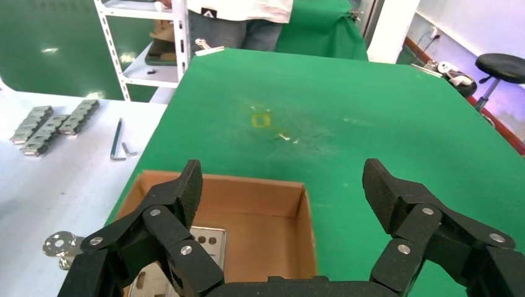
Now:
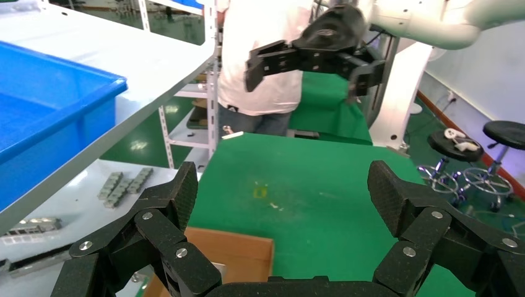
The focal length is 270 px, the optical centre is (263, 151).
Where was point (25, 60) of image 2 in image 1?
out of view
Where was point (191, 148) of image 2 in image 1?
[156, 88]
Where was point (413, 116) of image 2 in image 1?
hidden
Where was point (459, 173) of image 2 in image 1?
hidden
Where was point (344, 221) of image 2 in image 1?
[387, 154]
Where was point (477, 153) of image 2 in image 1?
[470, 87]
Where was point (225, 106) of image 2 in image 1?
[197, 10]
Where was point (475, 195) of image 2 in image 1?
hidden
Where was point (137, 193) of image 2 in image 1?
[75, 134]
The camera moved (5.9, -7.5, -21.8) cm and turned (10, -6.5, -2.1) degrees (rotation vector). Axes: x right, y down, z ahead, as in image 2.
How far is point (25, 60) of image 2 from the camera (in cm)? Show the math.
Match in image 1: out of view, so can't triangulate
Estimated depth ≈ 33.9 cm
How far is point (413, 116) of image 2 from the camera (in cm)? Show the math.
Match in image 1: hidden, so can't triangulate
Estimated depth ≈ 309.8 cm
